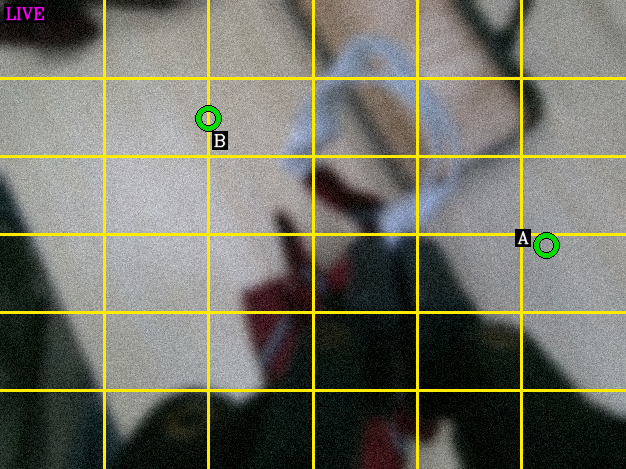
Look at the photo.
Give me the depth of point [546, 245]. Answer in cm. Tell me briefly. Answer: Approximately 26.1 cm.
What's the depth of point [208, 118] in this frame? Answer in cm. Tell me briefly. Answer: The camera is 29.5 cm from point [208, 118].
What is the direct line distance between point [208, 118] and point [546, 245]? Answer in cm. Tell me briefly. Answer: 23.9 cm
